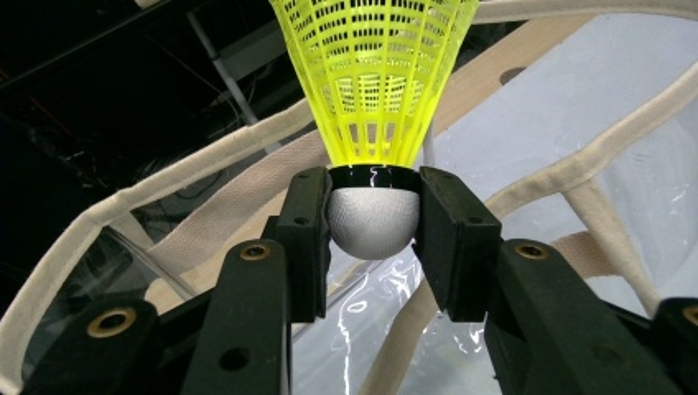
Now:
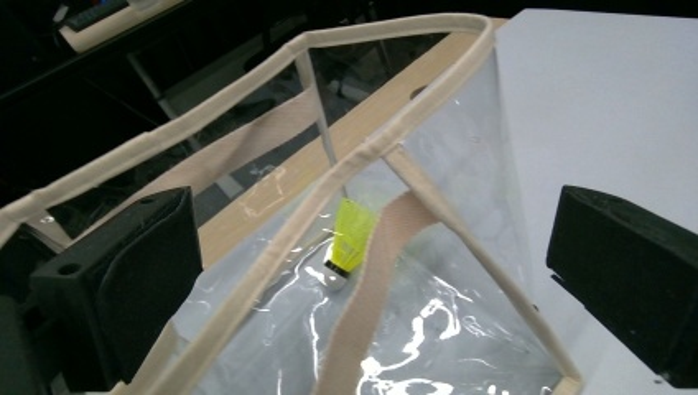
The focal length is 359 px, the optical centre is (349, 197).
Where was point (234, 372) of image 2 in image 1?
[300, 378]
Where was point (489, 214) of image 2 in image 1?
hidden
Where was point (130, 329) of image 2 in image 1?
on the gripper
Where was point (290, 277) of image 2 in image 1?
[362, 279]
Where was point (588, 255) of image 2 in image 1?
on the gripper
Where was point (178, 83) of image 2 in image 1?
[234, 43]
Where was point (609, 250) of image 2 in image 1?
on the gripper
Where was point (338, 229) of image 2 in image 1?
hidden
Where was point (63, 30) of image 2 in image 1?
out of view
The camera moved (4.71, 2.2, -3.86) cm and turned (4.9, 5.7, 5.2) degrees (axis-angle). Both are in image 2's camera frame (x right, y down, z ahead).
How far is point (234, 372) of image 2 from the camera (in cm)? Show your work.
Same point in image 1: (300, 378)
Lens distortion: small
Corrected for the turn = (300, 378) rotated by (-4.9, -5.7, -5.2) degrees = (279, 428)
Parallax in y = 428 − 372 = 56 px
Pixels from centre = 428 − 197 = 231 px
Depth = (focal length × move down − pixels from centre × move ahead) ÷ parallax = (359 × 2.2 − 231 × (-3.86)) ÷ 56 = (789.8 − (-891.66)) ÷ 56 = 1681.46 ÷ 56 = 30.0 cm
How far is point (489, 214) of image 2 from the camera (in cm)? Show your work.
Same point in image 1: hidden, so can't triangulate
Depth by eye ≈ 34.6 cm
